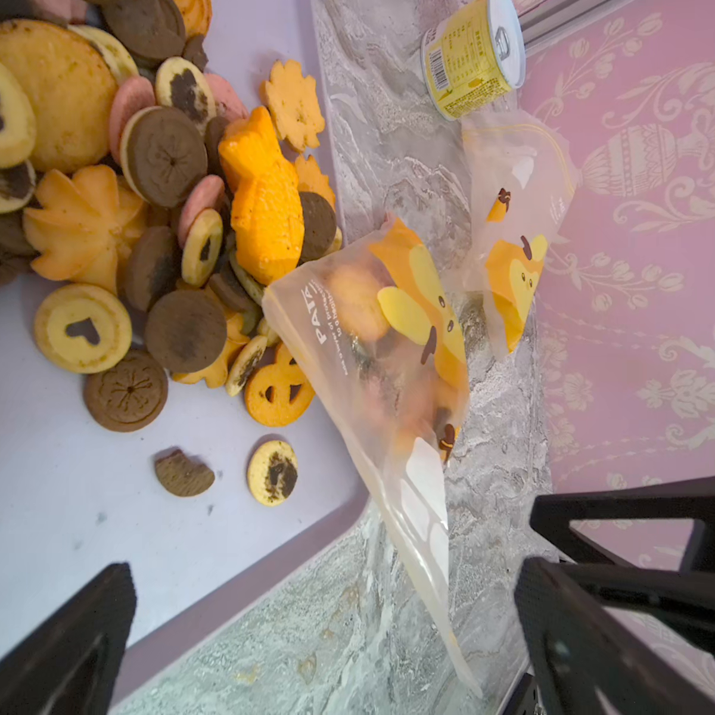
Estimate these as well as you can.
Measure the sideways offset of the yellow can at 473,58 from the jaws. I need it in cm. Use signs: + is left. -11.9
Measure the sideways offset of the bag at 385,346 from the jaws. I need it in cm. Positive means left. -2.9
